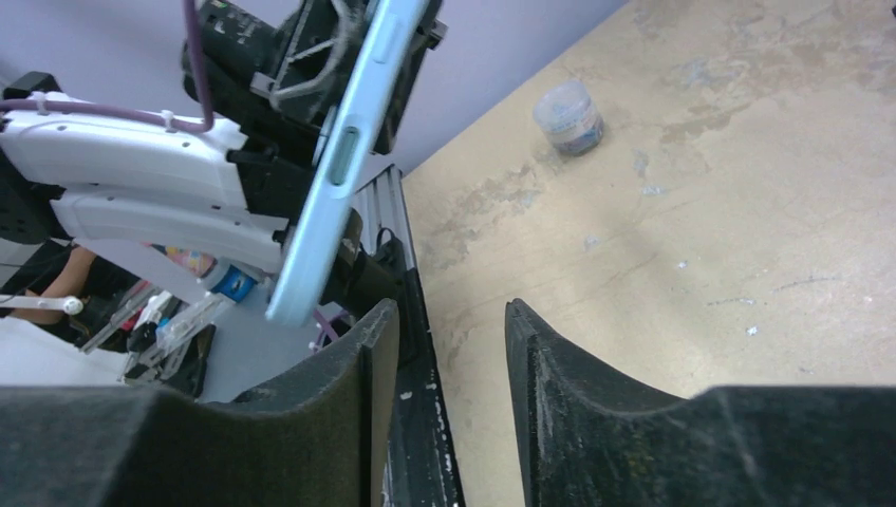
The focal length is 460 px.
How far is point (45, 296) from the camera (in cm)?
136.4
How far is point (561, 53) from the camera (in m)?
0.659
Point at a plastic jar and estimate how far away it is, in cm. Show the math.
Pixel: (564, 113)
Opposite edges: (551, 90), (587, 149)
Apparent span = √((587 - 551)² + (149 - 90)²) = 69 px
Real span ≈ 7.2 cm
Distance from the camera = focal length × real span / apparent span = 460 × 7.2 / 69 = 48.0 cm
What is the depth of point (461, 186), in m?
0.594
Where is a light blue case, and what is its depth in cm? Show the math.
Pixel: (353, 132)
Opposite edges: (323, 151), (361, 165)
Apparent span = √((361 - 323)² + (165 - 151)²) = 40 px
Real span ≈ 1.1 cm
Distance from the camera = focal length × real span / apparent span = 460 × 1.1 / 40 = 12.7 cm
